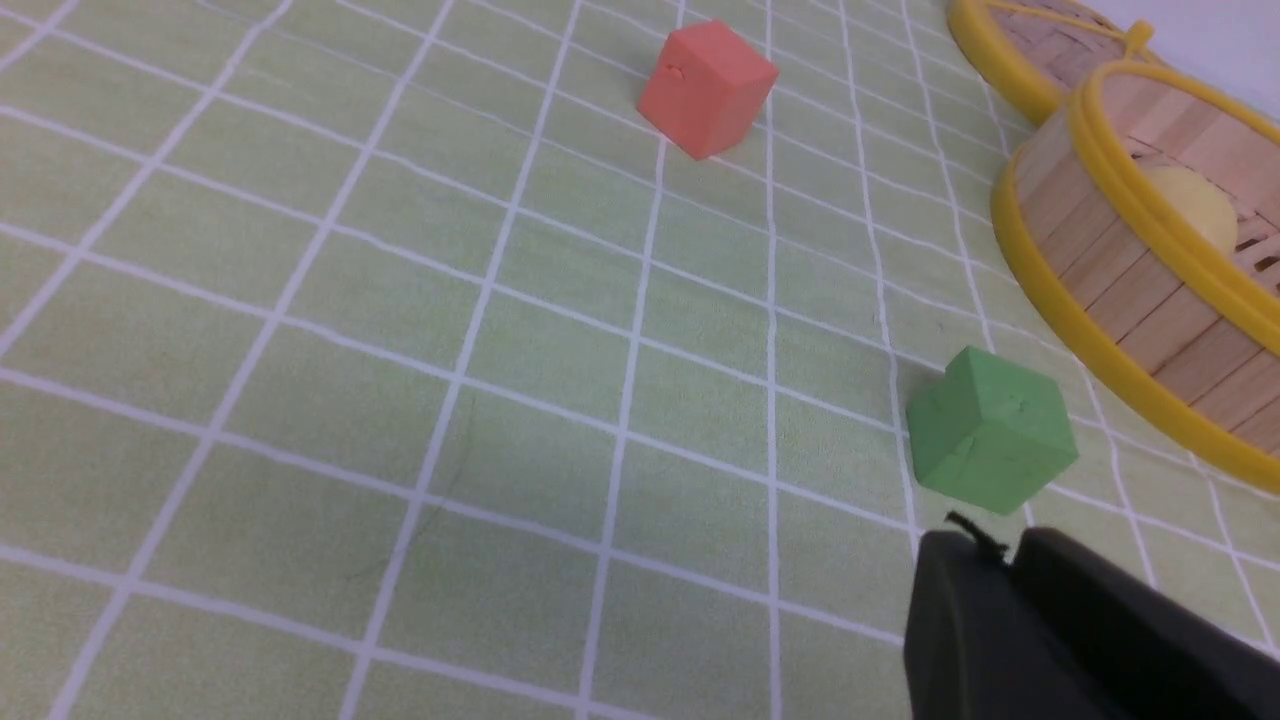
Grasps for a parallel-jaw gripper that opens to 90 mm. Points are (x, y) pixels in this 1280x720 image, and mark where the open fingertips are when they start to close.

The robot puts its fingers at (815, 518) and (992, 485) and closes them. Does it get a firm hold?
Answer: No

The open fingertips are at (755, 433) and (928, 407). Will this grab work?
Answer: No

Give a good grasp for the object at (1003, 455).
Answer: [[862, 414], [1070, 481]]

